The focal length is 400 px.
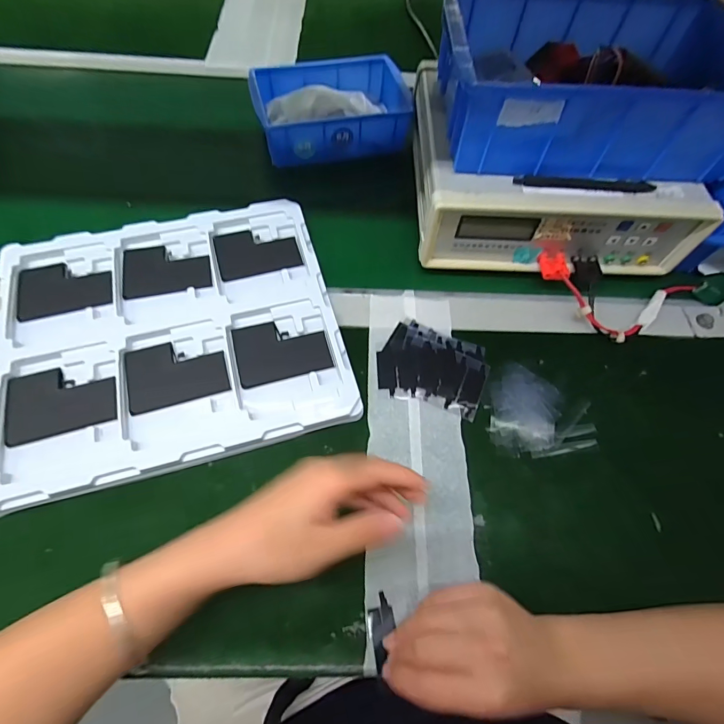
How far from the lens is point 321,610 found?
1.018 feet

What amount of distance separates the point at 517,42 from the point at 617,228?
0.787 feet

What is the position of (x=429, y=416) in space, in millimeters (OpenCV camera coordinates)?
(65, 52, 390)

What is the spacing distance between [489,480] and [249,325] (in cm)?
27.5

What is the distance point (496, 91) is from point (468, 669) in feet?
1.360

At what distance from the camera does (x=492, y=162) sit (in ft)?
1.263

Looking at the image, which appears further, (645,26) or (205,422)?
(645,26)

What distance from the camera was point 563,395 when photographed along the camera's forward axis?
1.321 ft

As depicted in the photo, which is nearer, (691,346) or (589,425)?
(589,425)

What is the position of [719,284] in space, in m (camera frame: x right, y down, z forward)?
(0.410, -0.089, 0.463)

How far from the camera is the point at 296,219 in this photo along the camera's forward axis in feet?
1.544

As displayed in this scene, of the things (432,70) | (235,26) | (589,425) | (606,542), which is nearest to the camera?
(606,542)

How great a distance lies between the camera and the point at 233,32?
2.215 ft

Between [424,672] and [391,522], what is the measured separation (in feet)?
0.314

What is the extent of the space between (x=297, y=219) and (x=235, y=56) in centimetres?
39.9

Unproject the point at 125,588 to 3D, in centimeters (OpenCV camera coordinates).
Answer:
(-13.5, 12.9, 23.0)

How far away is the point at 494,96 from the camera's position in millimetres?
332

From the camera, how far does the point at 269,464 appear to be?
0.356 metres

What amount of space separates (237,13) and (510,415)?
810mm

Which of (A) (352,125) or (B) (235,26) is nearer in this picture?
(A) (352,125)

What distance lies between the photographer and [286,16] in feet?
2.297

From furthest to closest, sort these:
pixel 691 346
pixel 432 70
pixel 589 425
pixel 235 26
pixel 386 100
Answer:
pixel 235 26 → pixel 386 100 → pixel 432 70 → pixel 691 346 → pixel 589 425

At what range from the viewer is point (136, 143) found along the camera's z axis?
79.7cm
